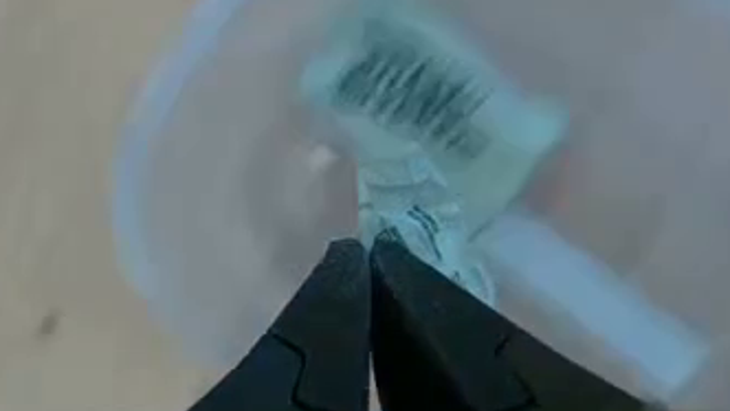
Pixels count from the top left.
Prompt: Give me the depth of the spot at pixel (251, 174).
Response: 16.1 centimetres.

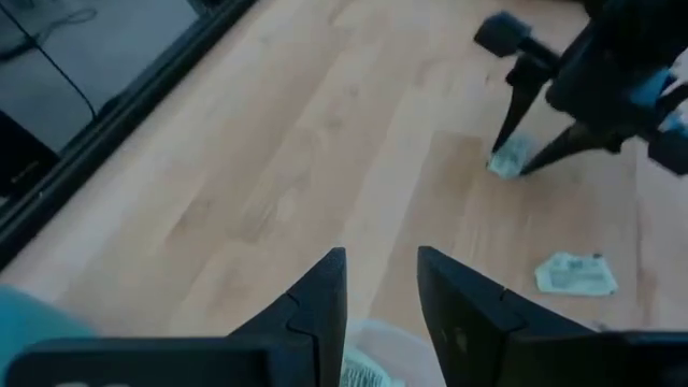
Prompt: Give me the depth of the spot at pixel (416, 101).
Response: 39.1 centimetres.

